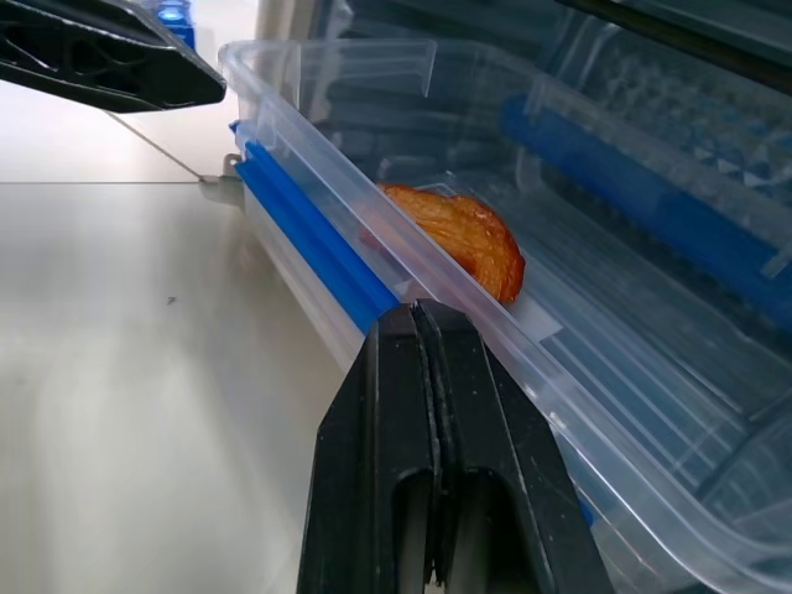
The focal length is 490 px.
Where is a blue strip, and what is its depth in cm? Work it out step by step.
Position in the image: (317, 241)
Edges: (295, 248), (327, 220)
Size in the image = √((327 - 295)² + (248 - 220)²) = 43 px
Real size ≈ 1.4 cm
Distance = focal length · real size / size in the image = 490 · 1.4 / 43 = 16.0 cm
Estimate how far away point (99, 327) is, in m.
0.203
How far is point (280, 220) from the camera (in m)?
0.167
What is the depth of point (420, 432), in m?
0.062
